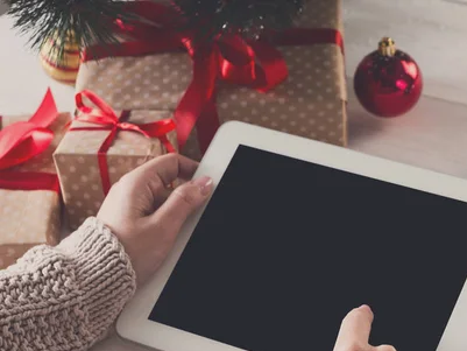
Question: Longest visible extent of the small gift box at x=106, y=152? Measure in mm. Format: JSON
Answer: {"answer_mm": 103}

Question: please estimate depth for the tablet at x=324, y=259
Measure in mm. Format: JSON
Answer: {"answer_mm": 1009}

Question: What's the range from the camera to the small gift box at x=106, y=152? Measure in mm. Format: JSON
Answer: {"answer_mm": 1073}

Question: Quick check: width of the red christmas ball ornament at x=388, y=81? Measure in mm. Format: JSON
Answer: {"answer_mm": 57}

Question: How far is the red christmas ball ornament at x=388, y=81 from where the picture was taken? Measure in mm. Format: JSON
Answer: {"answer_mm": 1139}

